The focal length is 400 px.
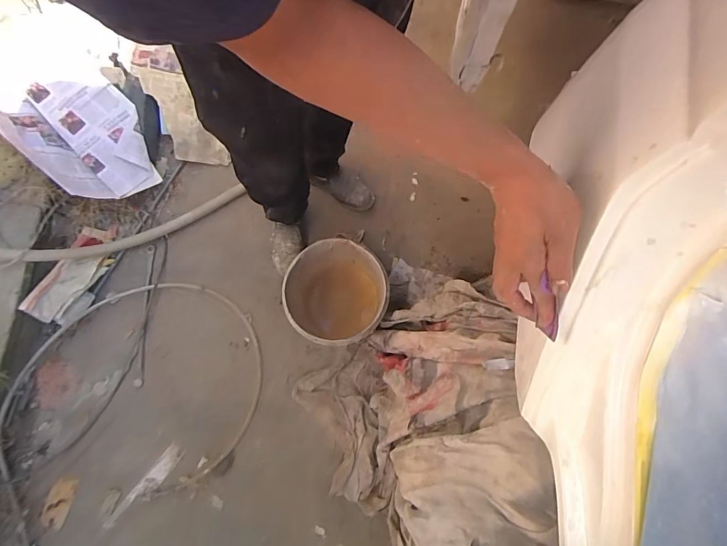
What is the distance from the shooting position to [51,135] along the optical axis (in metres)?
1.108

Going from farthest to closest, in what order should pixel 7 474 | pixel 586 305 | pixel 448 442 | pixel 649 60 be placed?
pixel 7 474
pixel 448 442
pixel 586 305
pixel 649 60

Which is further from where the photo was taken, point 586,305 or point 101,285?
point 101,285

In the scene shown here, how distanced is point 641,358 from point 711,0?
301 mm

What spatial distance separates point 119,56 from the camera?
1193mm

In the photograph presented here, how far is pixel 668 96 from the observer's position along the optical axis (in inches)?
12.59

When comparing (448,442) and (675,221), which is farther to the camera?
(448,442)

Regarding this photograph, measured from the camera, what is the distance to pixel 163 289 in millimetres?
1223

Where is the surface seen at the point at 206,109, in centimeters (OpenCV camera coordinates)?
(-24.6, -25.7, 62.3)

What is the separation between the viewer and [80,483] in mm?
1162

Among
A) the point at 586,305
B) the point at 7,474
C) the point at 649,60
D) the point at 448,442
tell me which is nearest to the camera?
the point at 649,60

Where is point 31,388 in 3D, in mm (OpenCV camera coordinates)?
(-974, 339, 1162)

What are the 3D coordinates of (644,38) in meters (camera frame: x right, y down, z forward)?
(0.246, -0.205, 0.347)

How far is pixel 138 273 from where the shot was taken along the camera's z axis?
1228 mm

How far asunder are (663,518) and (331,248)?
2.838 feet

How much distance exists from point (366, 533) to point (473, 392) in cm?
72.2

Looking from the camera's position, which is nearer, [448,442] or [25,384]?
[448,442]

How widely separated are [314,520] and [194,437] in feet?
1.383

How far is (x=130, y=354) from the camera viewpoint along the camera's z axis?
1201 mm

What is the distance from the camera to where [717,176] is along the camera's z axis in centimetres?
31.0

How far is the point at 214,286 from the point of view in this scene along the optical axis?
48.82 inches

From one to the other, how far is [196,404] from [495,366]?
905mm

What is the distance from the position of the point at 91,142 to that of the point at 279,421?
0.975 meters
